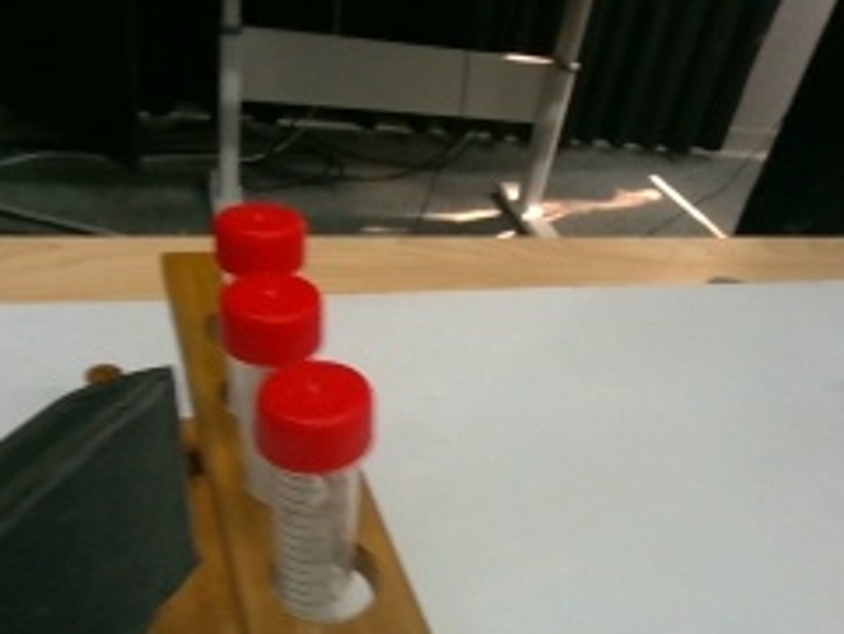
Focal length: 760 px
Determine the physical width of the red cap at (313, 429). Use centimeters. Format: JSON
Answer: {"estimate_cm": 1.9}
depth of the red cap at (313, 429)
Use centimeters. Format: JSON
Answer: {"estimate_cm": 12.7}
